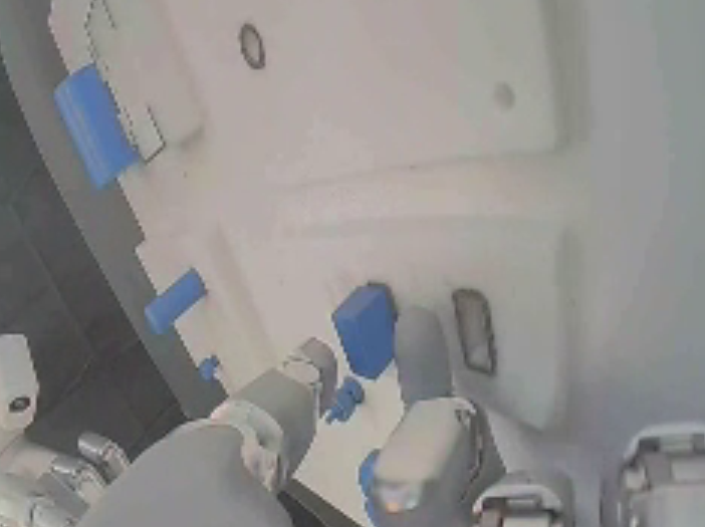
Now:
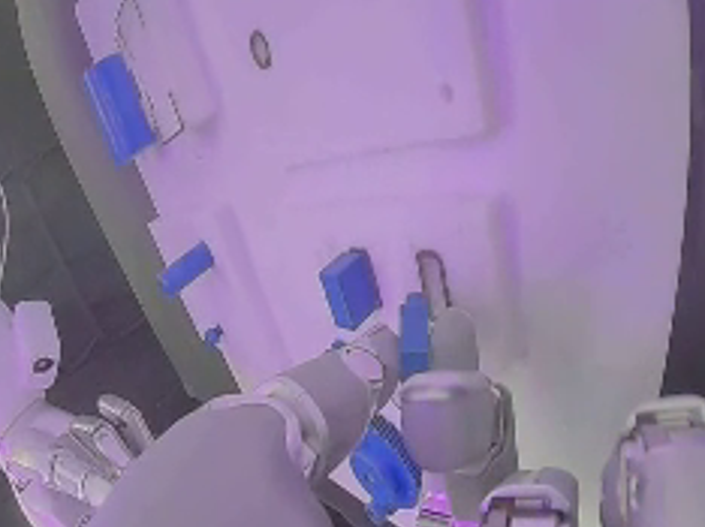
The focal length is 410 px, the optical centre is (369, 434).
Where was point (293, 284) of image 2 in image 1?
[298, 319]
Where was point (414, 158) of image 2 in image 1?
[453, 175]
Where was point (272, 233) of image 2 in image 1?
[272, 261]
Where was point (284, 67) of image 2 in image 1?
[282, 67]
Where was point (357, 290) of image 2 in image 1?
[377, 332]
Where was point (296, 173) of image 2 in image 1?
[300, 192]
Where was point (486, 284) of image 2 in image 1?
[545, 332]
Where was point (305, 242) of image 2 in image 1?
[312, 272]
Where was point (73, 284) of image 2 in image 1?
[66, 308]
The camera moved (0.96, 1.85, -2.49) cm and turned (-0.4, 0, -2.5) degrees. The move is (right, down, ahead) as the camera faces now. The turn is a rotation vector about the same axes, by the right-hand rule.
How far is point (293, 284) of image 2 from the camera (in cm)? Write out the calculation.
Match in image 1: (298, 319)
Lens distortion: too large to triangulate
Depth: about 22.3 cm
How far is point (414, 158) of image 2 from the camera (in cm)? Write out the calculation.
Match in image 1: (453, 175)
Lens distortion: too large to triangulate
Depth: about 12.2 cm
